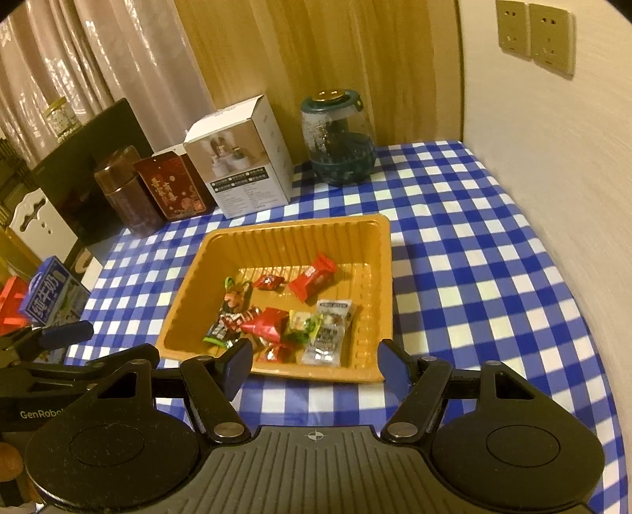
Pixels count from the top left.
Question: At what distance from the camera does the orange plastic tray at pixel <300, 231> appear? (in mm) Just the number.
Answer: 403

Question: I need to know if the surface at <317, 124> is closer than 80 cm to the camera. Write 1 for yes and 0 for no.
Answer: 1

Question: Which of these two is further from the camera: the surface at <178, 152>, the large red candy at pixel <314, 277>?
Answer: surface at <178, 152>

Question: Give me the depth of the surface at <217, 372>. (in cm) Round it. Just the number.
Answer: 9

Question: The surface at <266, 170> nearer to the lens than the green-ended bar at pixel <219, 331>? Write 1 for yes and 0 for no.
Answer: 0

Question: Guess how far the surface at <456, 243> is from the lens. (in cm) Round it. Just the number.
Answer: 40

